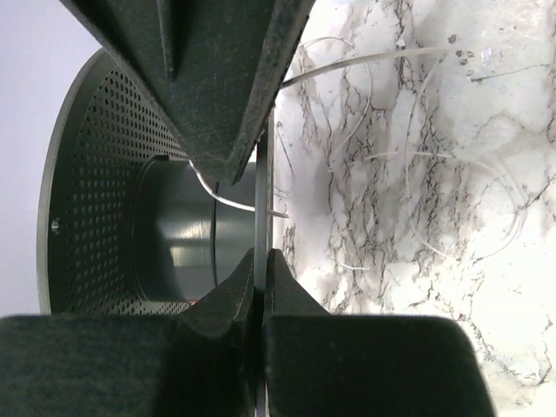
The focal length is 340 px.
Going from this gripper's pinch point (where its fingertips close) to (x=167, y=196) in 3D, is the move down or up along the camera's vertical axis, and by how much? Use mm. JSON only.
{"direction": "up", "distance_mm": 26}

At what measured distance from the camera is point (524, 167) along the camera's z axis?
9.02 inches

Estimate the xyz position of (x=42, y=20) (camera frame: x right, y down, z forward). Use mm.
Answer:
(-308, -248, 435)

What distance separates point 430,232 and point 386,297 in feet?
0.237

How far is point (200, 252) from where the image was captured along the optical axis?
158 mm

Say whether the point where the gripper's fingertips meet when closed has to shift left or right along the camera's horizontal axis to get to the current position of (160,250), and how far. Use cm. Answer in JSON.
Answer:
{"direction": "left", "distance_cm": 4.9}

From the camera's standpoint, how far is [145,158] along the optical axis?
16.4 centimetres

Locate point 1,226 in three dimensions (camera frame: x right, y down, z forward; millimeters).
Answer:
(-390, 19, 470)

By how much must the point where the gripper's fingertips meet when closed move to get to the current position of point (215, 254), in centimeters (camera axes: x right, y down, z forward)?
(-2.4, 0.1, 1.0)

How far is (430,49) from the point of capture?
250 mm

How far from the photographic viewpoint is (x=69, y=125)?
108 millimetres

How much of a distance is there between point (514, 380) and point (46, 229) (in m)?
0.310

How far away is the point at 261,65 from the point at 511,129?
23.2cm

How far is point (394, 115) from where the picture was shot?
0.277 m

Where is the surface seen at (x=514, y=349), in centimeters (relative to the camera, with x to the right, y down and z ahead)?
(17.2, 10.1, 24.7)

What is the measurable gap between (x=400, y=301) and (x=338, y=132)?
0.525ft

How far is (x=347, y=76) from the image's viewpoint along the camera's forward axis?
0.296m

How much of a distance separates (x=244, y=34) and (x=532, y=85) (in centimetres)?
23.5

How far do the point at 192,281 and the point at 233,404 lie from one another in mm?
106

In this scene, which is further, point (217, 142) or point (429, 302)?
point (429, 302)

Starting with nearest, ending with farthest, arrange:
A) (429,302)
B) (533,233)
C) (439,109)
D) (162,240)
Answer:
1. (162,240)
2. (533,233)
3. (439,109)
4. (429,302)

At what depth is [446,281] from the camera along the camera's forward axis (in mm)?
271

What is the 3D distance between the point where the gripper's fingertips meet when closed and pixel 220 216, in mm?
29

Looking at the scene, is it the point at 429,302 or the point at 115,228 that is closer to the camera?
the point at 115,228

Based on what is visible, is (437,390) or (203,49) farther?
(203,49)

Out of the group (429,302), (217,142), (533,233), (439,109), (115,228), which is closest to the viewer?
(217,142)

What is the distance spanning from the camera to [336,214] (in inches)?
12.70
